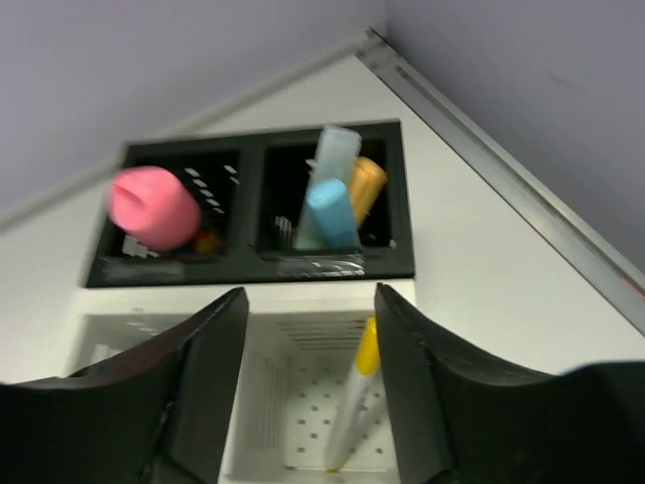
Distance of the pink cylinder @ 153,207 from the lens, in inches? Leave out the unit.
8.4
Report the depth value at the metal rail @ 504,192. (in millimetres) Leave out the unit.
379
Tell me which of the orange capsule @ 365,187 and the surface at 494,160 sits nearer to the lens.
orange capsule @ 365,187
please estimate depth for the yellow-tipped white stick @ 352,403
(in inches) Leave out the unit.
8.5
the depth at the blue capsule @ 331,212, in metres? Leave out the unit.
0.218
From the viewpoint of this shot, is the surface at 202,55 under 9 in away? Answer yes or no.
No.
